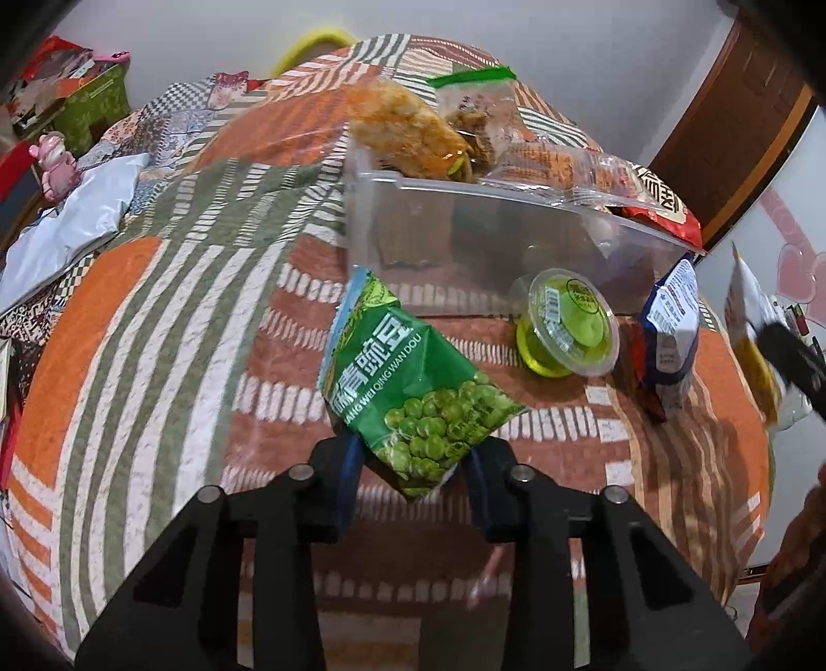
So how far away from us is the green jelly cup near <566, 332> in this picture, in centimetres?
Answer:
13.4 cm
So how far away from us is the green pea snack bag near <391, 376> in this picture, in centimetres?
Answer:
10.0 cm
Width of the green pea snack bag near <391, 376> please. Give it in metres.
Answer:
0.041 m
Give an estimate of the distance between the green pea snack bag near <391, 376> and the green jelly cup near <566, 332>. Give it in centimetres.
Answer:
8.6 cm
